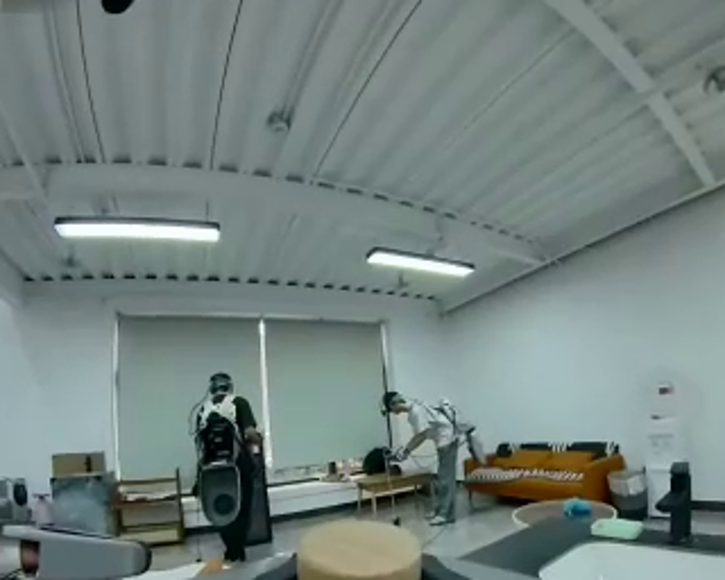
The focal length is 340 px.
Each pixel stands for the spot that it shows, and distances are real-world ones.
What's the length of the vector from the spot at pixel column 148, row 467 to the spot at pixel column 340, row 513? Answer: 2.38 metres
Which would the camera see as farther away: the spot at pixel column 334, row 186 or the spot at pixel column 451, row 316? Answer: The spot at pixel column 451, row 316
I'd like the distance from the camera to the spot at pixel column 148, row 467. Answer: 3.17 metres
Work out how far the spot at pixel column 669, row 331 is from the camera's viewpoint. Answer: 2.55 metres
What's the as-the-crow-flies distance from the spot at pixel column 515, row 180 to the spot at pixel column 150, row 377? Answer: 4.25 metres
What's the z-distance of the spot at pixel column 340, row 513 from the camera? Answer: 3.53 metres
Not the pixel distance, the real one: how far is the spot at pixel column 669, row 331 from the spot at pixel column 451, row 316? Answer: 3.14 metres
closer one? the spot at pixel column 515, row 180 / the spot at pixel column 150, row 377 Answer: The spot at pixel column 515, row 180
